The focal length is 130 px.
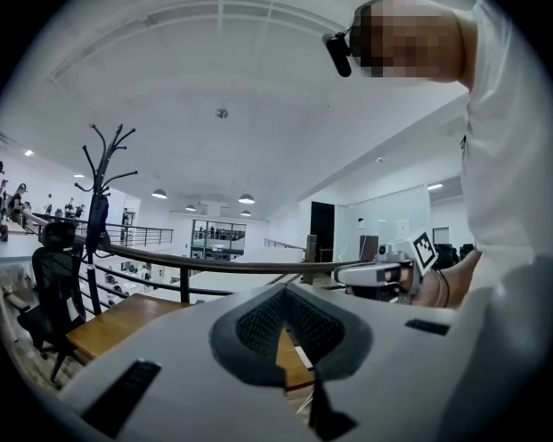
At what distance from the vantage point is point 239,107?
2106 millimetres

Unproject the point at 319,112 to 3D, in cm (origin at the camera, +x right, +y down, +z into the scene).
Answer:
(82.7, -212.0, 210.7)

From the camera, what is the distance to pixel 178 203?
5.94 m

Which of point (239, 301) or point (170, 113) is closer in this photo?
point (239, 301)

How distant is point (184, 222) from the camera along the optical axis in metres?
6.43

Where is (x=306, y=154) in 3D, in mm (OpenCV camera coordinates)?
(664, -1472, 2721)

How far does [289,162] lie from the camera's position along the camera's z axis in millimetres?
3820

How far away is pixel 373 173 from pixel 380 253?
3918 mm

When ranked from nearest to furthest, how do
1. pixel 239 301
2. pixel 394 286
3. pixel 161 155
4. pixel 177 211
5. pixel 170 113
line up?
1. pixel 239 301
2. pixel 394 286
3. pixel 170 113
4. pixel 161 155
5. pixel 177 211

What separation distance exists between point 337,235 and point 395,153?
272.6 centimetres

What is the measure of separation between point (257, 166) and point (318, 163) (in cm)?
263.4

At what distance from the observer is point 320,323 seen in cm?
6.5

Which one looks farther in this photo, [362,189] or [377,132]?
[362,189]

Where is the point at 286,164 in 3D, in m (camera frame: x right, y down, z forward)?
(0.311, -1.802, 4.092)

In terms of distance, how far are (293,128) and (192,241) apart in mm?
6970

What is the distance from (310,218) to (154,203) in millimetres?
6751

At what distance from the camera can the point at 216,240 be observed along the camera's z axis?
675.0 centimetres

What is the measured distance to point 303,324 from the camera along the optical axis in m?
0.08

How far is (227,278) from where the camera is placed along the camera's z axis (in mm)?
2200

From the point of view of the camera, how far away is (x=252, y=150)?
11.571ft

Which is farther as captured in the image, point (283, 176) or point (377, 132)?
point (283, 176)

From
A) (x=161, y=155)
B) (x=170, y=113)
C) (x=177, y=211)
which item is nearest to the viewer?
(x=170, y=113)

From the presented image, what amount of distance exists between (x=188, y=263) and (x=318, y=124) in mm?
3008
